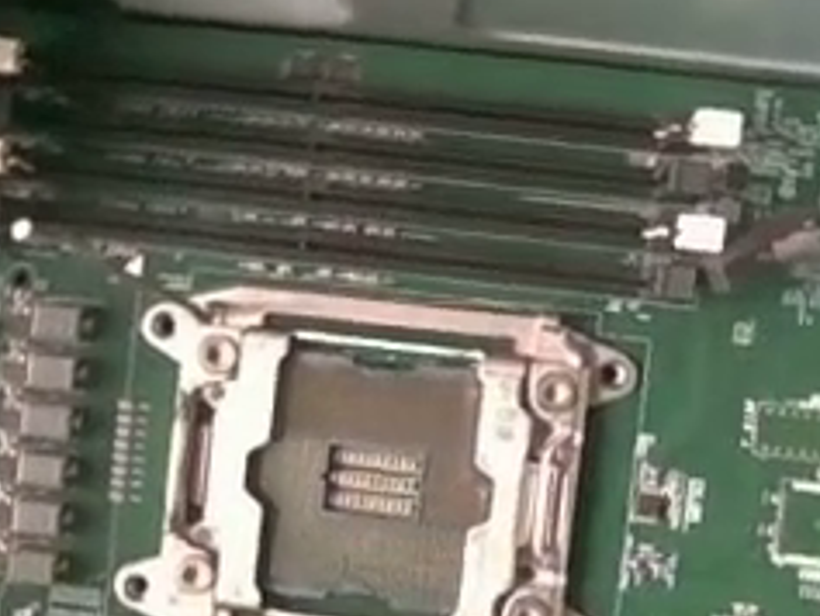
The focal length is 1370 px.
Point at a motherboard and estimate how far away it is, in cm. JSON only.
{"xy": [250, 417], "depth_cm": 28.3}
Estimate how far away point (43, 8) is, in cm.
28.6
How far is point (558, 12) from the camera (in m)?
0.254
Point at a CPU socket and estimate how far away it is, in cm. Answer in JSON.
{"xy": [371, 451], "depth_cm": 28.3}
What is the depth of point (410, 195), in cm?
28.1
